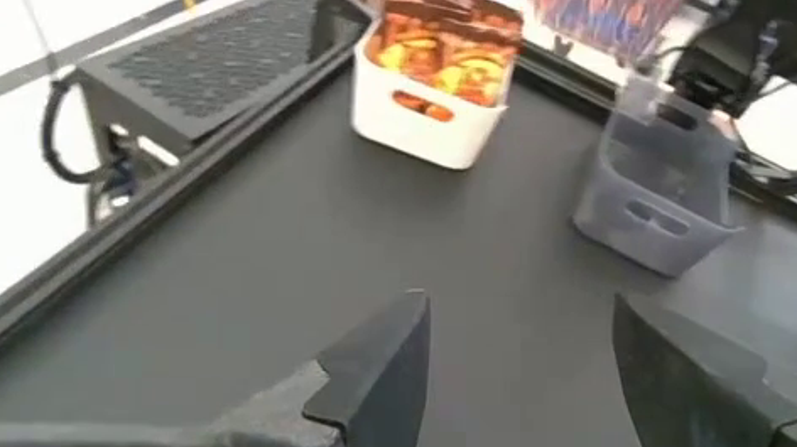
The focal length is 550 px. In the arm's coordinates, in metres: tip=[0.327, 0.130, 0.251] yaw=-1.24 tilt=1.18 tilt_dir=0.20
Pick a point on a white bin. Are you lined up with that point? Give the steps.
White bin: at (444, 144)
Where the gripper would land, going straight down: below the picture
Gap right in the picture ~ 0.026 m
Gap up in the picture ~ 0.347 m
Picture right, in the arm's axes = (cos(yaw), sin(yaw)) = (cos(-1.24), sin(-1.24)) = (0.325, -0.946)
Picture up, in the arm's axes = (-sin(yaw), cos(yaw)) = (0.946, 0.325)
Move = gap right * picture right + gap up * picture up = 0.026 * (0.325, -0.946) + 0.347 * (0.946, 0.325) = (0.337, 0.088) m
New position = tip + move = (0.327, 0.130) + (0.337, 0.088) = (0.664, 0.218) m
Distance to move = sqrt(0.337**2 + 0.088**2) = 0.348 m
Lined up (within 0.02 m)? 0.348 >= 0.02, so no
